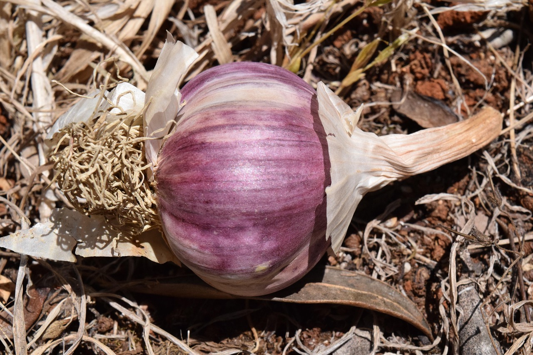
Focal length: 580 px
Between the garlic bulb seen at (277, 174) and the dried leaf seen at (306, 292), what's the distance in centimetres? Reply in plain English. Just about 3.6 centimetres.
How long is the garlic bulb, measured along its longest visible side in centimetres? Reply in plain English. 6.9 centimetres or so.
How wide is the garlic bulb where the fingers would close on it in centimetres? Reply in plain English. 4.2 centimetres
closest to cam between the garlic bulb and the pale dried blade of grass seen at (217, 37)? Reply in plain English. The garlic bulb sits closer.
What's the distance to the dried leaf seen at (306, 292) from the camera position in centimetres? Reply in plain English. Close to 13.4 centimetres.
Hey, how wide's the pale dried blade of grass seen at (217, 37) in centimetres? Reply in plain English. That'd be about 0.3 centimetres.
